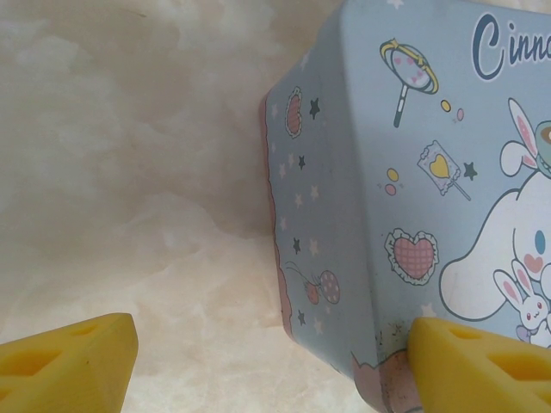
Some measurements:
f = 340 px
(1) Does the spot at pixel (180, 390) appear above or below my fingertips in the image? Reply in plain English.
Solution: In the image, the spot at pixel (180, 390) is below the fingertips.
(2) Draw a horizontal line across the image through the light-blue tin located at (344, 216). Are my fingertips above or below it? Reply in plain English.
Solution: In the image, the fingertips are below the light-blue tin located at (344, 216).
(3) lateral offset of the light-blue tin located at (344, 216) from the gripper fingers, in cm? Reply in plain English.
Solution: The arm's lateral step to align the jaws with the light-blue tin located at (344, 216) is 2.1 cm to the right.
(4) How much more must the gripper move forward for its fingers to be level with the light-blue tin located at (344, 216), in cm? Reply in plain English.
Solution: Along the gripper's pointing direction, the light-blue tin located at (344, 216) lies ahead of the fingertips by 2.0 cm.
